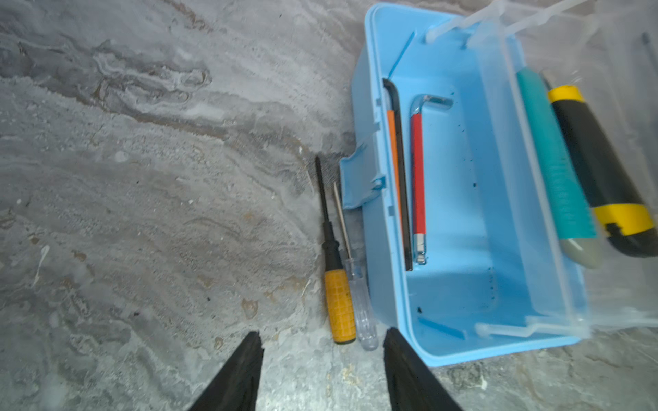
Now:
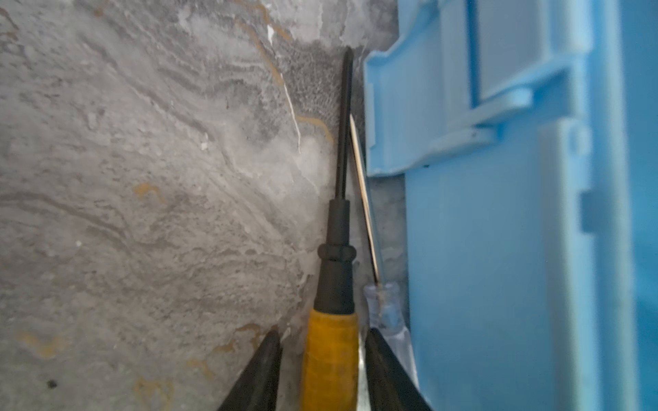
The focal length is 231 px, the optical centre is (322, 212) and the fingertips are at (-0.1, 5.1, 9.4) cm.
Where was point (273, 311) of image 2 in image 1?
[302, 271]
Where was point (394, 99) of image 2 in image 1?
[352, 176]
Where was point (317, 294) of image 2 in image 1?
[324, 263]
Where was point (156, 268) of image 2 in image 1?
[252, 249]
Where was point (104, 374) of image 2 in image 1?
[229, 296]
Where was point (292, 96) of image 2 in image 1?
[310, 175]
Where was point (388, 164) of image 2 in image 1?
[351, 203]
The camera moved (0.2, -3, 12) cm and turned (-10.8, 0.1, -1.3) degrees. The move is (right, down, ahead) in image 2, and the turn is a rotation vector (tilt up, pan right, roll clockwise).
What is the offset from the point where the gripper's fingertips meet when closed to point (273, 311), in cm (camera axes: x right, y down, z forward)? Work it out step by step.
Same point in image 1: (302, 271)
Lens distortion: small
Corrected for the turn = (302, 271) rotated by (10.8, -0.1, 1.3) degrees = (301, 226)
Parallax in y = 226 - 311 = -85 px
Pixels from centre = 226 - 212 = 14 px
Depth = (focal length · move down - pixels from centre · move ahead) / parallax = (231 · (-3) - 14 · 12) / (-85) = (-693 - 168) / (-85) = -861 / (-85) = 10.1 cm
Right of the camera ≈ -2.1 cm
Down from the camera ≈ 4.1 cm
Offset = (right, down, depth) - fingertips = (-2.1, 4.1, 10.1) - (-0.1, 5.1, 9.4) = (-2.0, -1.0, 0.7) cm
Would closing now pinch that exact spot? maybe
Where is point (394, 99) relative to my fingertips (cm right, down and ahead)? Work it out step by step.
Same point in image 1: (352, 176)
Lens distortion: small
Corrected for the turn = (352, 176) rotated by (10.8, -0.1, 1.3) degrees = (354, 130)
Parallax in x = 354 - 394 = -40 px
Pixels from centre = 354 - 322 = 32 px
Depth = (focal length · move right - pixels from centre · move ahead) / parallax = (231 · 0.2 - 32 · 12) / (-40) = (46.2 - 384) / (-40) = -337.8 / (-40) = 8.4 cm
Right of the camera ≈ 2.7 cm
Down from the camera ≈ -3.9 cm
Offset = (right, down, depth) - fingertips = (2.7, -3.9, 8.4) - (-0.1, 5.1, 9.4) = (2.8, -9.0, -1.0) cm
Would closing now pinch that exact spot? no
